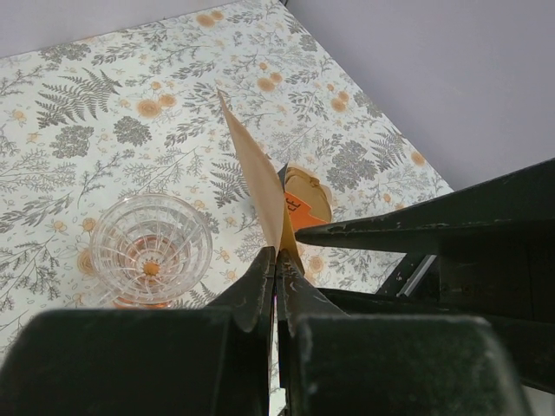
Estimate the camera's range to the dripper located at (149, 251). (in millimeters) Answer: 366 millimeters
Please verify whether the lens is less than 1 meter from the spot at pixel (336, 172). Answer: Yes
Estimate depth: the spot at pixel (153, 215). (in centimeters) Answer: 33.8 centimeters
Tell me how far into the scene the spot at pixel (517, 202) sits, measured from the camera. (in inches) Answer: 4.4 inches
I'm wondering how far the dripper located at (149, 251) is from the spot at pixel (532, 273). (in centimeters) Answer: 33.7 centimeters
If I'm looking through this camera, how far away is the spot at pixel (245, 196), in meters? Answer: 0.607 meters
